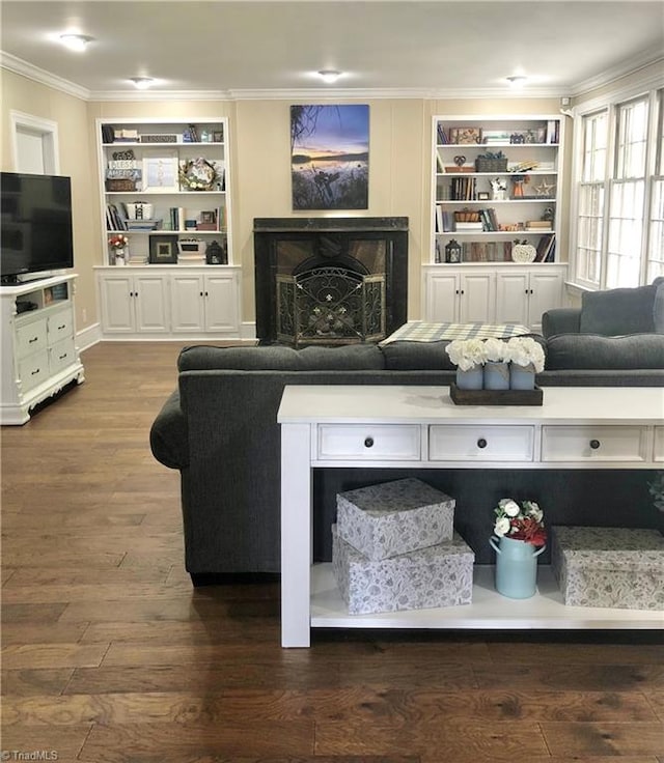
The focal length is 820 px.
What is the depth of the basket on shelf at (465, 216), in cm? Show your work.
Edge pixels: (454, 215), (480, 215)
Physical size ≈ 26.5 cm
Apparent size = 480 − 454 = 26 px
Depth = focal length × physical size ÷ apparent size = 820 × 26.5 ÷ 26 = 835.8 cm
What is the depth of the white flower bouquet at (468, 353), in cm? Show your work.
Edge pixels: (445, 351), (486, 351)
Physical size ≈ 13.3 cm
Apparent size = 486 − 445 = 41 px
Depth = focal length × physical size ÷ apparent size = 820 × 13.3 ÷ 41 = 266.0 cm
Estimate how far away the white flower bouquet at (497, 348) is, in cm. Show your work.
Edge pixels: (484, 350), (508, 350)
Physical size ≈ 7.6 cm
Apparent size = 508 − 484 = 24 px
Depth = focal length × physical size ÷ apparent size = 820 × 7.6 ÷ 24 = 259.7 cm
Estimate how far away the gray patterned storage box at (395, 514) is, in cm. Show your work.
Edge pixels: (336, 531), (455, 506)
Physical size ≈ 39.9 cm
Apparent size = √((455 − 336)² + (531 − 506)²) = 122 px
Depth = focal length × physical size ÷ apparent size = 820 × 39.9 ÷ 122 = 268.2 cm
